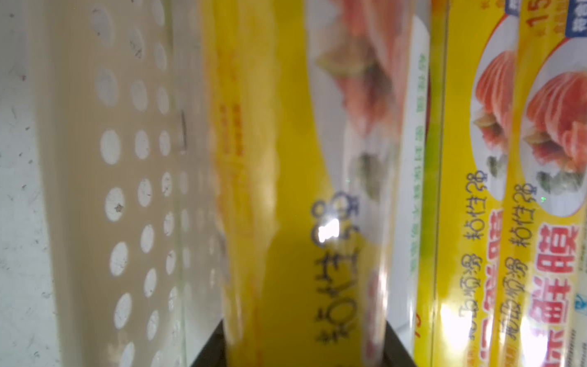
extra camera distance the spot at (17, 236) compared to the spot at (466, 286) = 3.0 centimetres
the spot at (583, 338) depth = 13.0 centimetres
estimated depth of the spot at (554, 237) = 11.6 centimetres
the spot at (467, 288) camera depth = 11.8 centimetres
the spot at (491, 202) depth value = 11.2 centimetres
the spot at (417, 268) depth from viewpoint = 12.3 centimetres
